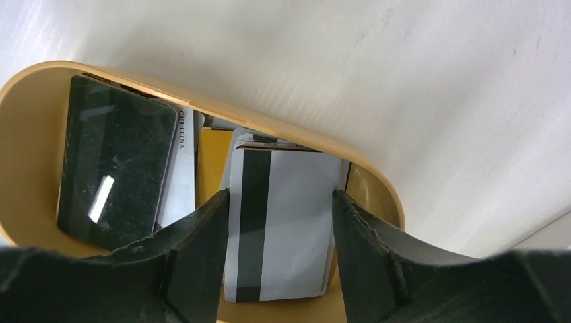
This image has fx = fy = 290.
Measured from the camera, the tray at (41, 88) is 128mm away.
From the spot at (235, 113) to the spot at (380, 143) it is 83mm.
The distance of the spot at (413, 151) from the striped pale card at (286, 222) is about 82mm.
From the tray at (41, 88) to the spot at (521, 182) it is 249mm.
